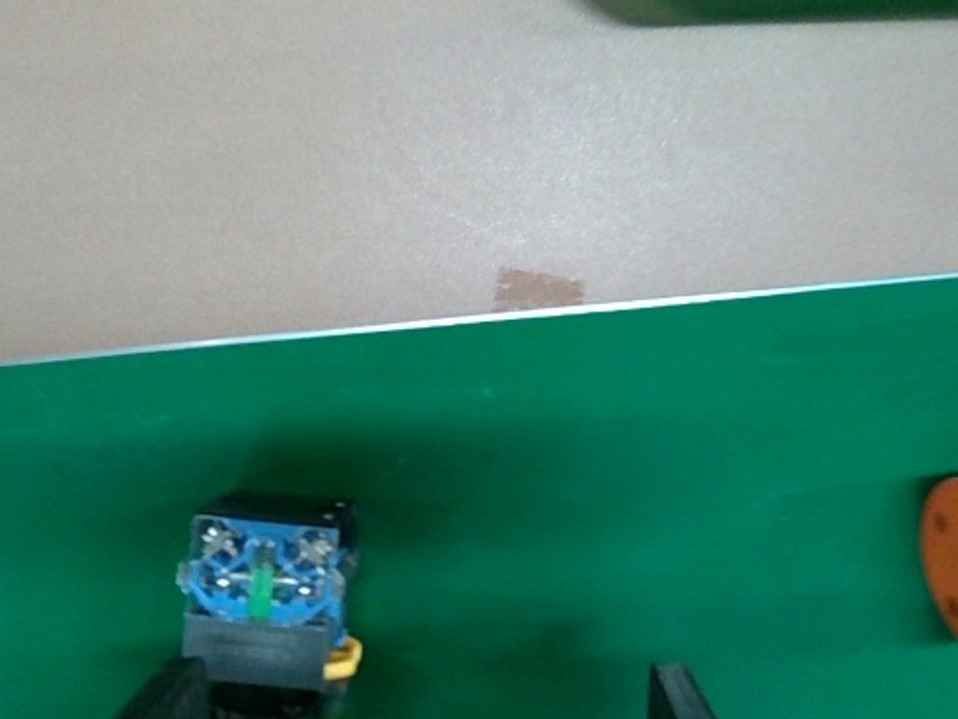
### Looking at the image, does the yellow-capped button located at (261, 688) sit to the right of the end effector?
nope

